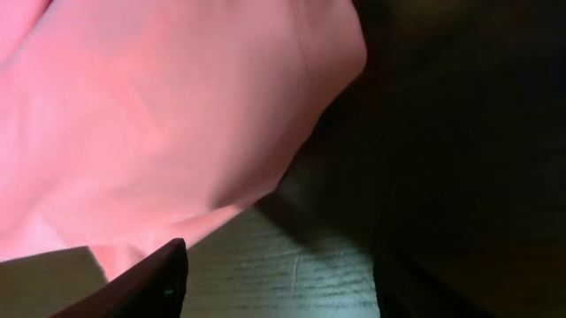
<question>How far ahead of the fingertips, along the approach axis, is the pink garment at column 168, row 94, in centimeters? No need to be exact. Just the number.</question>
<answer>7</answer>
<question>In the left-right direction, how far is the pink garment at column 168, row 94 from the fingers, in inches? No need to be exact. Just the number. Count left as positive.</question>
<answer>+2</answer>
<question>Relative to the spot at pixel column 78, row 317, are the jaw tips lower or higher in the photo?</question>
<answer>higher</answer>
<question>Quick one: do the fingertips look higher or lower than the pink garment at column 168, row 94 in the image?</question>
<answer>lower</answer>
